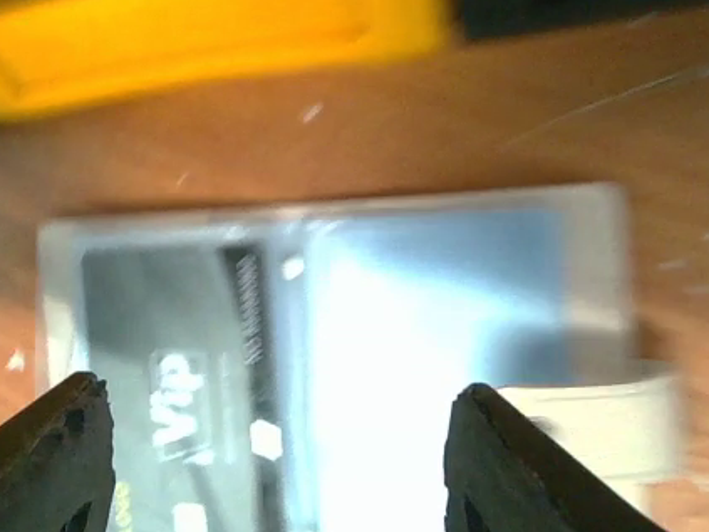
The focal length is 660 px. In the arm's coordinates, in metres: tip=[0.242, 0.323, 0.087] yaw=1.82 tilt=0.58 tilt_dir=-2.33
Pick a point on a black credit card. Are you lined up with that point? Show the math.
Black credit card: at (178, 316)
Going straight down, the gripper lands at: (386, 311)
Gap right in the picture ≈ -0.055 m
Gap up in the picture ≈ -0.002 m
Picture right, in the arm's axes = (cos(yaw), sin(yaw)) = (cos(1.82), sin(1.82)) = (-0.247, 0.969)
Picture up, in the arm's axes = (-sin(yaw), cos(yaw)) = (-0.969, -0.247)
Move = gap right × picture right + gap up × picture up = -0.055 × (-0.247, 0.969) + (-0.002) × (-0.969, -0.247) = (0.016, -0.053) m
New position = tip + move = (0.242, 0.323) + (0.016, -0.053) = (0.258, 0.270) m
Length of the move = √(0.016² + (-0.053)²) = 0.055 m
Lined up (within 0.02 m)? 0.055 ≥ 0.02, so no
